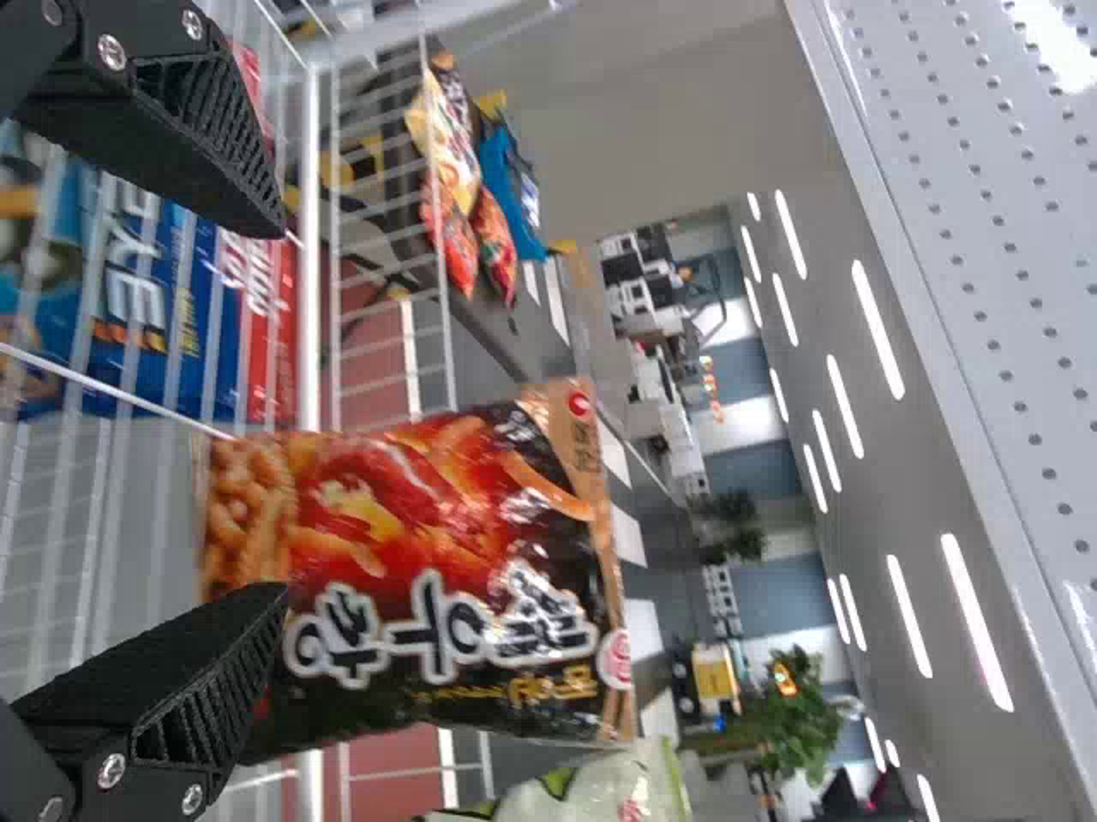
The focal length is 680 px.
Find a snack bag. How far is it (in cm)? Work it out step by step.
Pixel: (439, 547)
Endpoints: (388, 430), (429, 720)
Size in the image = sqrt((429 - 388)^2 + (720 - 430)^2) = 293 px
Physical size ≈ 12.8 cm
Distance from the camera = focal length * physical size / size in the image = 680 * 12.8 / 293 = 29.7 cm
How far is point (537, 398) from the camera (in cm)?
33.3
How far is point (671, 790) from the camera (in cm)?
31.2
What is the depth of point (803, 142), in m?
2.226
